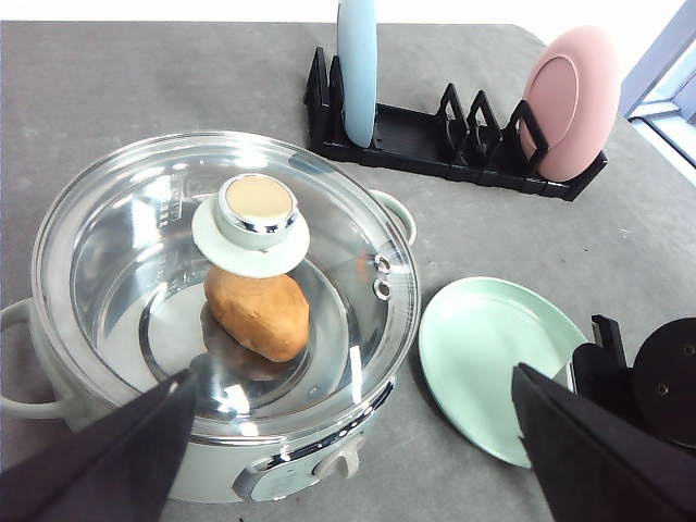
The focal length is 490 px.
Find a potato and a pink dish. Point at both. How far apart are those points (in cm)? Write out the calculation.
Potato: pixel (264, 312), depth ≈ 35.3 cm
Pink dish: pixel (573, 86), depth ≈ 61.1 cm
Difference in the image plane ≈ 41.5 cm
Depth difference = 61.1 - 35.3 = 25.8 cm
Total distance = √(difference in the image plane² + depth difference²) = √(41.5² + 25.8²) = 48.9 cm
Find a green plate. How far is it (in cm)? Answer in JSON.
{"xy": [484, 325], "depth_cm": 54.7}
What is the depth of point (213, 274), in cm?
36.4
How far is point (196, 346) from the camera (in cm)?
38.7
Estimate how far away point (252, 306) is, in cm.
35.3
